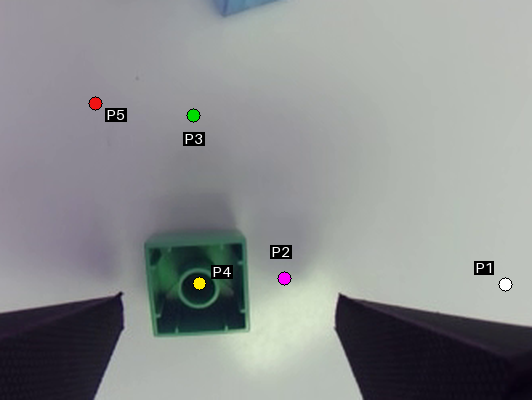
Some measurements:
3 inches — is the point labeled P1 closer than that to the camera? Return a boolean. False
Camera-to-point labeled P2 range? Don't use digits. Five inches
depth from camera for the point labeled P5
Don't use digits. Five inches
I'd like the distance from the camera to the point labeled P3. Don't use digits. Five inches
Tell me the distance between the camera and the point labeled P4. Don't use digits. Five inches
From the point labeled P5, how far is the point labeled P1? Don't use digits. Eight inches
